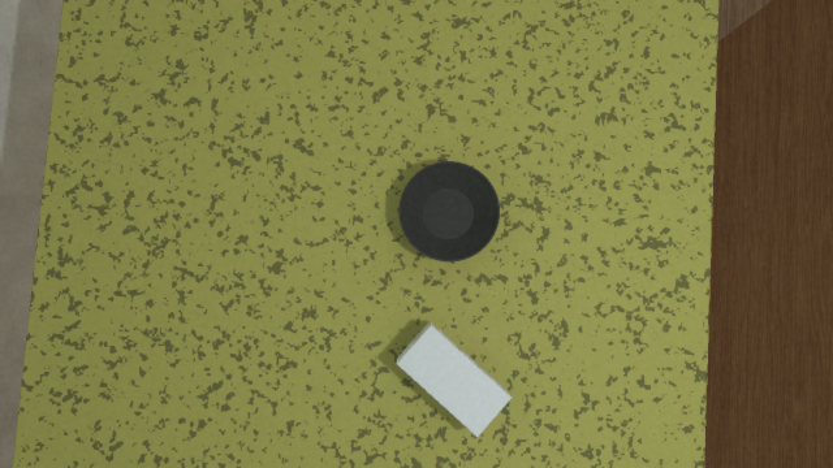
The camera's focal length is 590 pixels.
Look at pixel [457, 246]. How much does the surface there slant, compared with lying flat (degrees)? roughly 46°
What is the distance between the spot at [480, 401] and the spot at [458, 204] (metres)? roughly 0.160 m
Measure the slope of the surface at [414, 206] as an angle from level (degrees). roughly 46°
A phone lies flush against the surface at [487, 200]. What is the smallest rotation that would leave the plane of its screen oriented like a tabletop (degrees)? roughly 49°
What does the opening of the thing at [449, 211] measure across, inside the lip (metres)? roughly 0.079 m
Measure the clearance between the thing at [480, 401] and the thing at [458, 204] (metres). roughly 0.050 m
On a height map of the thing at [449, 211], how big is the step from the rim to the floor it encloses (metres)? roughly 0.020 m
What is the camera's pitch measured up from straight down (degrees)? roughly 4°
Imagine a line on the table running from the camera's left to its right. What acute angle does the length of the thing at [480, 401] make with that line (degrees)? roughly 42°
